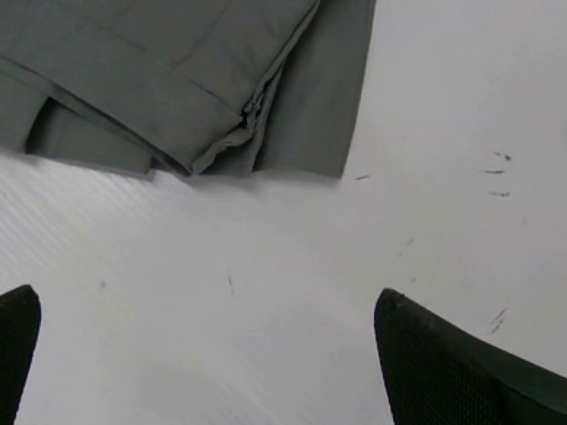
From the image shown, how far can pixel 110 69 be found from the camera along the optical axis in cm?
30.2

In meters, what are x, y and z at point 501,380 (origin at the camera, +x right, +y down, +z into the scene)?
(0.033, 0.025, 0.089)

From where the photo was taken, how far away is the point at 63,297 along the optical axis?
1.022 feet

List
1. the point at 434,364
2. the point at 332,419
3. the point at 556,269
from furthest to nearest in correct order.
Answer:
the point at 556,269
the point at 332,419
the point at 434,364

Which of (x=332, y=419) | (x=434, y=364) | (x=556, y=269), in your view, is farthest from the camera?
(x=556, y=269)

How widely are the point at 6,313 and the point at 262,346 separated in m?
0.22

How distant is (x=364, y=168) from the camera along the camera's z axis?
34.1cm

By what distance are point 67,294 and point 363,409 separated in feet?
0.60

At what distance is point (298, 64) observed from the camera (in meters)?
0.32

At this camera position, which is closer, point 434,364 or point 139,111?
point 434,364

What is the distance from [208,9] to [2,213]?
16.2cm

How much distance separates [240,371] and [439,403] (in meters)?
0.23

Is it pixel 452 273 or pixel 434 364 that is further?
pixel 452 273

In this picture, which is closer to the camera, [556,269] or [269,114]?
[269,114]

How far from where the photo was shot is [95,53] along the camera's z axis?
302 mm

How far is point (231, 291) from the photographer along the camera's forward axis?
32.7cm

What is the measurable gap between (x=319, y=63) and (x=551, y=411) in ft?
0.86

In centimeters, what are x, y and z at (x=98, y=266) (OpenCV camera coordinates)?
(-10.5, 3.0, 31.5)

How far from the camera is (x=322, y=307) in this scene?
1.097 feet

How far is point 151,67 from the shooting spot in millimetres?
306

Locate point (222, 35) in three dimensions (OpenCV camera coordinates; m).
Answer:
(-0.034, -0.096, 0.313)

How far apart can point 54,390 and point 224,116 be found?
0.589 feet

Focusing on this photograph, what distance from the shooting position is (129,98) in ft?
0.99
